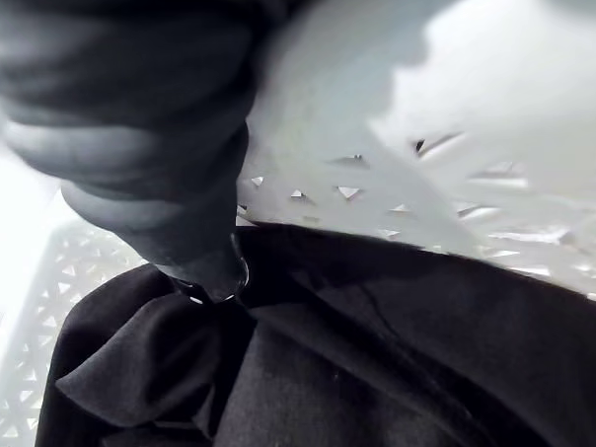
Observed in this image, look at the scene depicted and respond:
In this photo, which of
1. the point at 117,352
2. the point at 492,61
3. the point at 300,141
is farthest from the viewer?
the point at 117,352

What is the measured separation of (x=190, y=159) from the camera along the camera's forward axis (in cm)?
5.4

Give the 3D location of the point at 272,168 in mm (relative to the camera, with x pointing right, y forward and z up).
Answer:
(-6, 74, 14)

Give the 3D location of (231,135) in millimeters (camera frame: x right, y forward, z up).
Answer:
(-13, 59, 17)

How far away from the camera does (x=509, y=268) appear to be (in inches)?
3.20

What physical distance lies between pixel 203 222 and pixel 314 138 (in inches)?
1.21

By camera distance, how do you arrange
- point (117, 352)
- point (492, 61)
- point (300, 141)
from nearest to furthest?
point (492, 61) → point (300, 141) → point (117, 352)

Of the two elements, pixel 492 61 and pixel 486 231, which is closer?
pixel 492 61

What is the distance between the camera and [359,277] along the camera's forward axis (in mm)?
89

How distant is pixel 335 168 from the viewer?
0.221 ft

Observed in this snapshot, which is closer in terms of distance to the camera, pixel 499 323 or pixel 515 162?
pixel 515 162

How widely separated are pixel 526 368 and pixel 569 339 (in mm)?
14

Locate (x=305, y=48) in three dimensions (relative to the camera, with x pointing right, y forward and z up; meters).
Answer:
(0.001, 0.048, 0.027)

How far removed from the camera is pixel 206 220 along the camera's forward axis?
0.068 meters

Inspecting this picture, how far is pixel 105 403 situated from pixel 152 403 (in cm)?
1.4

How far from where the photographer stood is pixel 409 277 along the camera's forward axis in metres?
0.087

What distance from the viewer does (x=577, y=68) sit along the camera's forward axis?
0.040 metres

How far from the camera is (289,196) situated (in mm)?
82

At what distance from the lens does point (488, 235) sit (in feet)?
0.238

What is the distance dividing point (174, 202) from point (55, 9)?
33 millimetres

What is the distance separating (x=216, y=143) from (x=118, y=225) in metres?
0.028

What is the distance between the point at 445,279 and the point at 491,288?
1.1cm

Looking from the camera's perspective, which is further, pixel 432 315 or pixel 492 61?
pixel 432 315
